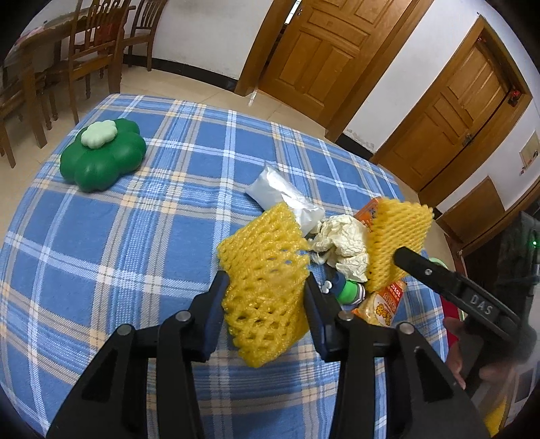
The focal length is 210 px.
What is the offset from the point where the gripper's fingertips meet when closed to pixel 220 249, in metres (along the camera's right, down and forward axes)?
(-0.032, -0.017, 0.008)

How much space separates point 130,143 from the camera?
0.150 metres

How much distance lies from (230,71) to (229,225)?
1.793 m

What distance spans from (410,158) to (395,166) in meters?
0.196

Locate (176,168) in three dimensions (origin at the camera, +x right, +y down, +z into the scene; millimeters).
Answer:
(-90, -54, 185)

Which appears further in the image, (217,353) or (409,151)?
(409,151)

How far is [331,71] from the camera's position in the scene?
4.483ft

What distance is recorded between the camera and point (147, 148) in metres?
0.186

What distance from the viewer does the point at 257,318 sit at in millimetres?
90

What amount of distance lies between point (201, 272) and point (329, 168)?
23.0 cm

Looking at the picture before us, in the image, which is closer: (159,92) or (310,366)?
(310,366)

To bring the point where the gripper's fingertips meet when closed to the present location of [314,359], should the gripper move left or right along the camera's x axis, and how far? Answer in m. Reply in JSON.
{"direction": "right", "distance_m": 0.037}

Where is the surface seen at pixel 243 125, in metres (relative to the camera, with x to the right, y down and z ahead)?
(-0.034, -0.137, 0.266)

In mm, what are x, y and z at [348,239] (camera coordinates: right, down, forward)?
(67, 14, 162)

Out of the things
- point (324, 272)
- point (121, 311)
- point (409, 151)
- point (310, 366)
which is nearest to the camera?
point (121, 311)

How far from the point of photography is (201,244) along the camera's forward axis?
0.506ft

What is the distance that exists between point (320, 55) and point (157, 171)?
1.868m

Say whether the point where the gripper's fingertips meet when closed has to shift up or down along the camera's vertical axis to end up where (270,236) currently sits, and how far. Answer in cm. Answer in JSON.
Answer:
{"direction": "up", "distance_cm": 2.8}

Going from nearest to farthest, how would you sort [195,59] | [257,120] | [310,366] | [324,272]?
[310,366] → [324,272] → [257,120] → [195,59]

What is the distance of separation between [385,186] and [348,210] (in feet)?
0.521

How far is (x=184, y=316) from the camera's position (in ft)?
0.237

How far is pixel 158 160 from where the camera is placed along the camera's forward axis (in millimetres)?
182

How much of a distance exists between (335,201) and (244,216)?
0.410 ft

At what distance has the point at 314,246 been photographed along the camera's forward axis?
7.01 inches

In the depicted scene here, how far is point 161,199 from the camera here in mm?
161

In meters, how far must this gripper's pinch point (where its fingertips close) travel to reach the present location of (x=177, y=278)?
0.064

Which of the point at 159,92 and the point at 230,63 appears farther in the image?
the point at 230,63
